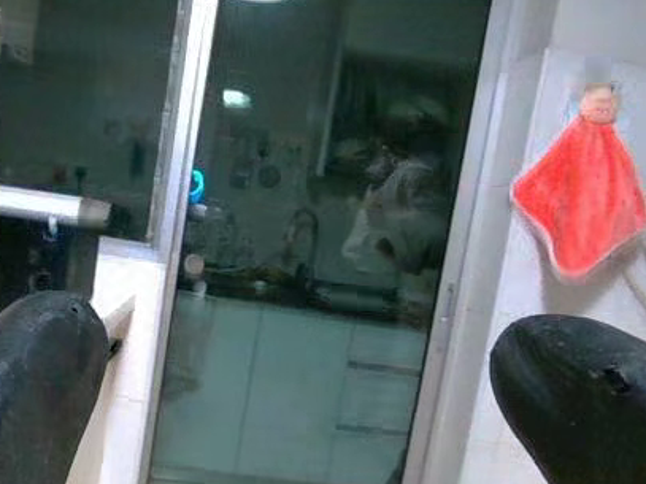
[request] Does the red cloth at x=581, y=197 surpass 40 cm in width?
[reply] No
